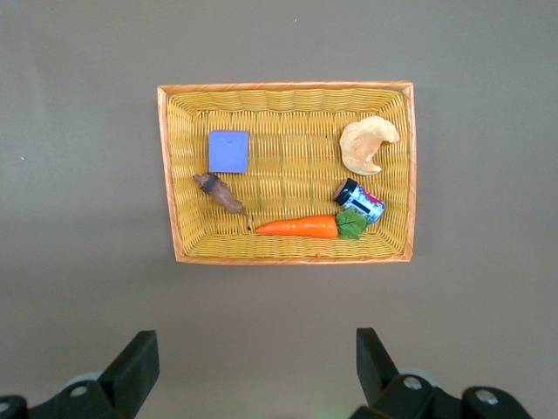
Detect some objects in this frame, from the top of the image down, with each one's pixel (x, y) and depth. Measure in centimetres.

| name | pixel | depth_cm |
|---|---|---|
| croissant | [360, 140] | 53.2 |
| blue square block | [227, 150] | 53.0 |
| yellow wicker basket | [296, 168] | 58.7 |
| blue bottle | [350, 194] | 55.2 |
| orange carrot | [323, 226] | 57.5 |

